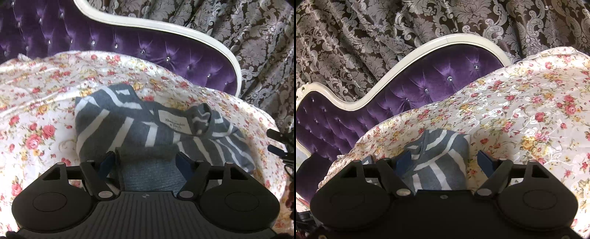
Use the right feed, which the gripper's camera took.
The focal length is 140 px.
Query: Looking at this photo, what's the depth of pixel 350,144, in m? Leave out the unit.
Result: 0.664
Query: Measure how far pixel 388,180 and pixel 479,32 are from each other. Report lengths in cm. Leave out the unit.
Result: 52.8
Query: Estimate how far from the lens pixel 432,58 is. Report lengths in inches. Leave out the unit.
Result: 17.9
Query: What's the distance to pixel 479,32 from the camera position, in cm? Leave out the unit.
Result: 42.3
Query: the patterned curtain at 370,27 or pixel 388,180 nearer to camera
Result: pixel 388,180
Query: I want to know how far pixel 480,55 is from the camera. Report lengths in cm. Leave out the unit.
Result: 43.0
